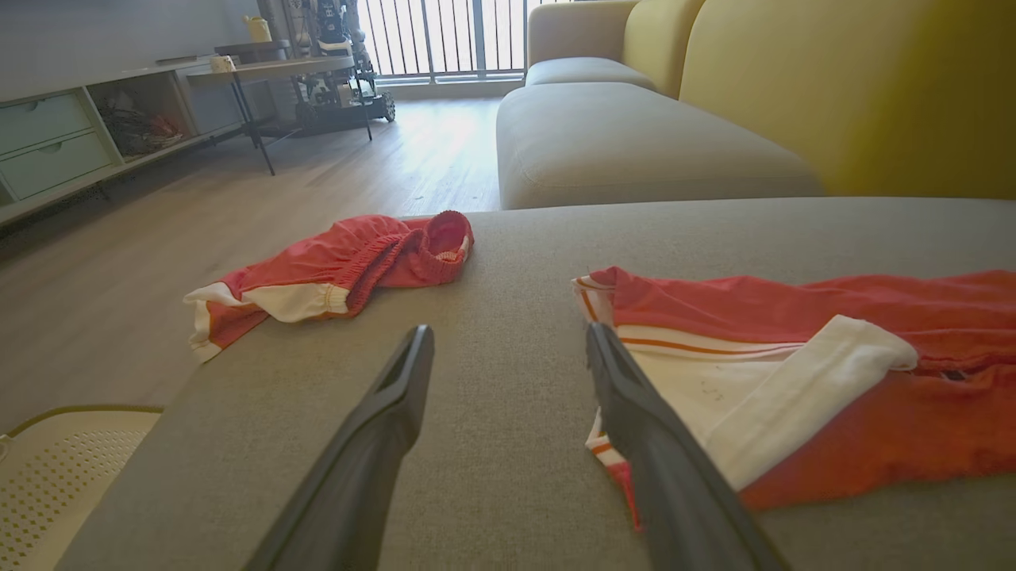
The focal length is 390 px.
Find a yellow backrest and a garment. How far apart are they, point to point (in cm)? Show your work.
Yellow backrest: at (869, 82), depth ≈ 61.4 cm
Garment: at (315, 282), depth ≈ 31.7 cm
Offset across the image ≈ 82.7 cm
Depth offset = 61.4 - 31.7 = 29.7 cm
Straight-line distance = sqrt(offset across the image^2 + depth offset^2) = sqrt(82.7^2 + 29.7^2) = 87.9 cm
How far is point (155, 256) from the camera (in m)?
1.289
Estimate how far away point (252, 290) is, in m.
0.331
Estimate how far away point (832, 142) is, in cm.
69.7
